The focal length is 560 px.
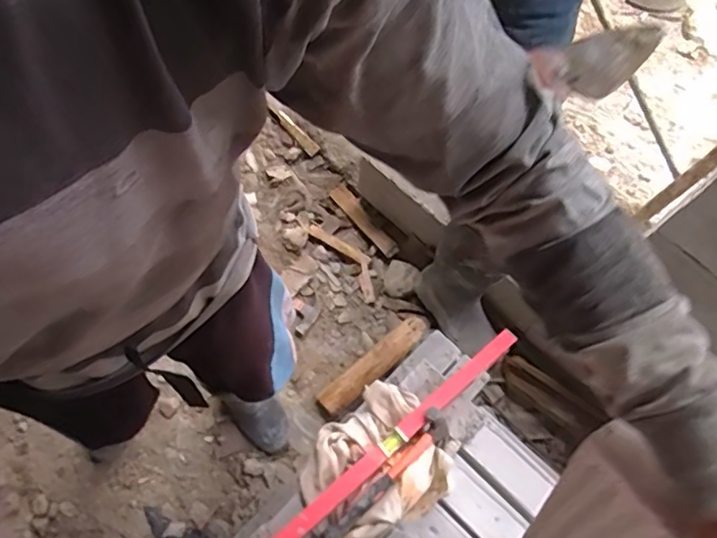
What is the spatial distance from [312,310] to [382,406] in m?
0.550

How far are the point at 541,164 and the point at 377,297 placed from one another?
3.887ft

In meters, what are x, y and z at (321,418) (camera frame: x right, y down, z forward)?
(-0.090, 0.369, 1.381)

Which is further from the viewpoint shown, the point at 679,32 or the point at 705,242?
the point at 679,32

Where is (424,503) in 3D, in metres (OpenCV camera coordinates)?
(0.106, 0.374, 0.895)

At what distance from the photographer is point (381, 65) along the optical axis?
0.845ft

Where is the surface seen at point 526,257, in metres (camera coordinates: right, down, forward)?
(0.110, -0.008, 0.365)

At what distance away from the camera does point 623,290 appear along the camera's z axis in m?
0.334

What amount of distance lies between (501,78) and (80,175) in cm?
21.7

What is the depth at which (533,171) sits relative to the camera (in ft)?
1.123

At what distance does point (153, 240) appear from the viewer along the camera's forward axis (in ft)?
0.991

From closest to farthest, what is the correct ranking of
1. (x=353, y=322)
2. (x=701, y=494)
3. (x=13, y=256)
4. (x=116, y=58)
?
(x=116, y=58) < (x=13, y=256) < (x=701, y=494) < (x=353, y=322)

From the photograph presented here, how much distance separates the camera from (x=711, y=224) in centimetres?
82.2

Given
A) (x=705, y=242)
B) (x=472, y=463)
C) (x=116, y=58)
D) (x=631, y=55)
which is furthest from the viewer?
(x=472, y=463)

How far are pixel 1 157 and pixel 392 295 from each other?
134.7cm

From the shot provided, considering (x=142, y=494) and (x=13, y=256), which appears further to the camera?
(x=142, y=494)

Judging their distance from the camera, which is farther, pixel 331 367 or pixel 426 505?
pixel 331 367

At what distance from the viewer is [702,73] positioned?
2.017m

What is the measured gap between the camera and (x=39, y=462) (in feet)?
4.301

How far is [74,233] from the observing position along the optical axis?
23.8cm

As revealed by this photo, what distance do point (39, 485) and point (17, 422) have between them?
16.2 cm

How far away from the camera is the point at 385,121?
0.949ft

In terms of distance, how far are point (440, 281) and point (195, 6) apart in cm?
126.4
